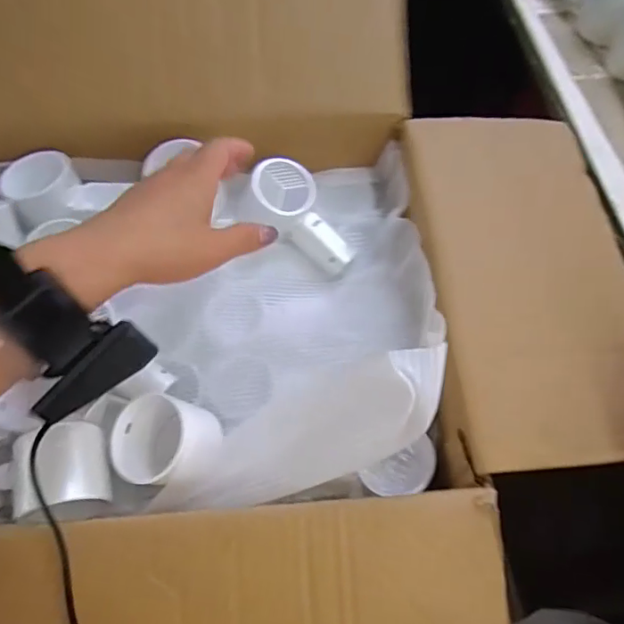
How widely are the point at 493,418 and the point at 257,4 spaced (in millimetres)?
398

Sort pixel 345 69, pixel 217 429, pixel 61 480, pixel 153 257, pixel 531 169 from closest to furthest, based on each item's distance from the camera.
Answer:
pixel 153 257, pixel 61 480, pixel 217 429, pixel 531 169, pixel 345 69

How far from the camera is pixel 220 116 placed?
486 mm

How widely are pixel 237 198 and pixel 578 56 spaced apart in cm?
38.9

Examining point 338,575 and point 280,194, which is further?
point 280,194

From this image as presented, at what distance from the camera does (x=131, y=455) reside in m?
0.370

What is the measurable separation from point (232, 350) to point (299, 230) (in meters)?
0.122

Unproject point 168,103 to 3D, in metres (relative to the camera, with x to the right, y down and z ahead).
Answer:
(-0.127, -0.185, 0.477)

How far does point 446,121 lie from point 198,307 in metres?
0.269

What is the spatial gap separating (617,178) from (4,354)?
50.1 centimetres

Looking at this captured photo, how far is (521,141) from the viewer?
45.6 centimetres

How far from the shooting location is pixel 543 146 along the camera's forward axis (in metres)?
0.451

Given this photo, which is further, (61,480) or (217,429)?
(217,429)

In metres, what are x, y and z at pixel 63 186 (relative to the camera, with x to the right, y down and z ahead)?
(-0.211, -0.106, 0.456)

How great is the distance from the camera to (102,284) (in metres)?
0.289

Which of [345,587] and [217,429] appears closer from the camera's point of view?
[345,587]

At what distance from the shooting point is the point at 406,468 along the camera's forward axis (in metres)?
0.404

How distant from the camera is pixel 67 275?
274 millimetres

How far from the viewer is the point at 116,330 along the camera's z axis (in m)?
0.303

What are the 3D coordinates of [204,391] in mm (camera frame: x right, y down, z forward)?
(-84, 63, 423)

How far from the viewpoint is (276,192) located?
0.461 m

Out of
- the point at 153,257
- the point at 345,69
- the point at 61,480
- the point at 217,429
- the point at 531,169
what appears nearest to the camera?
the point at 153,257

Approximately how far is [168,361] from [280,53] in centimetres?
29.1
